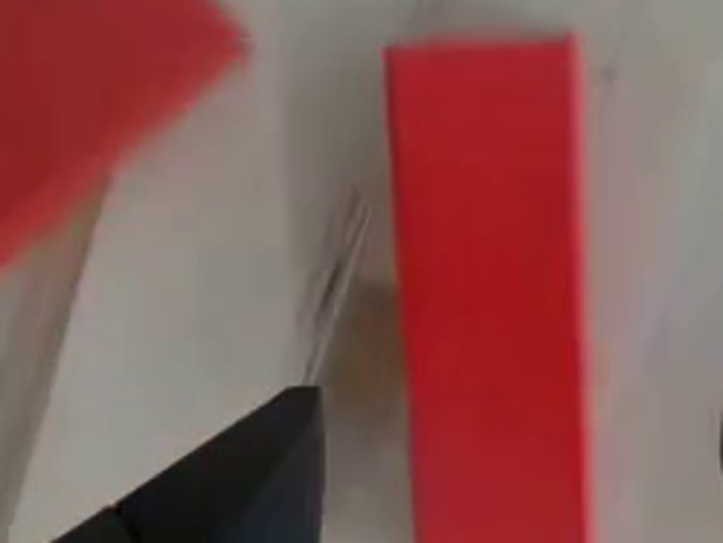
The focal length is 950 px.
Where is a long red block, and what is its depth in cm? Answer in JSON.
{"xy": [489, 317], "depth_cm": 14.2}
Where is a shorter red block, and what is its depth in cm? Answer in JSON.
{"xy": [27, 79], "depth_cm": 14.7}
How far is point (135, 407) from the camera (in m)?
0.17
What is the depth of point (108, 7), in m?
0.15
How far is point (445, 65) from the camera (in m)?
0.14
